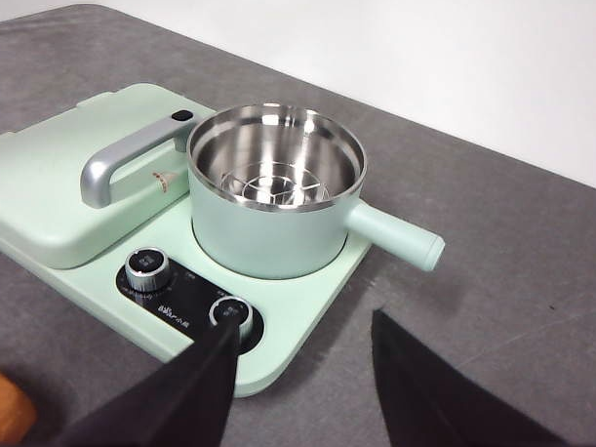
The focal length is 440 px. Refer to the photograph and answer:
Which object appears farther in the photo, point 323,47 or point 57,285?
point 323,47

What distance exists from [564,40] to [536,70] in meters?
0.051

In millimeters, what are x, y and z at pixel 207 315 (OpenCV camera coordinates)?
(-71, 73, 349)

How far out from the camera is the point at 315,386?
37.8 centimetres

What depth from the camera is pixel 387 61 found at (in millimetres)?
728

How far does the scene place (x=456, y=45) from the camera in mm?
663

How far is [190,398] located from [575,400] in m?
0.432

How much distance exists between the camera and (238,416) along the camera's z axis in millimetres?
352

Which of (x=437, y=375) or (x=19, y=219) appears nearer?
(x=437, y=375)

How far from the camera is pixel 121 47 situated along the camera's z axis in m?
0.820

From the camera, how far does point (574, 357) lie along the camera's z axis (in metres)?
0.430

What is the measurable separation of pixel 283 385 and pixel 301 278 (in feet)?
0.299

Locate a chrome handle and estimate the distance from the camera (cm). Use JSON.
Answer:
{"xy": [112, 164], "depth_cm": 36.9}

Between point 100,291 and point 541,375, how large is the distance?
400mm

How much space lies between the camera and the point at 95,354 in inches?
14.82

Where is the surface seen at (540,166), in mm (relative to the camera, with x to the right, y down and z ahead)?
(382, -90, 689)

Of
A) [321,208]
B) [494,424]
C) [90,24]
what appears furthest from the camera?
[90,24]

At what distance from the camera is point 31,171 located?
40.3 centimetres
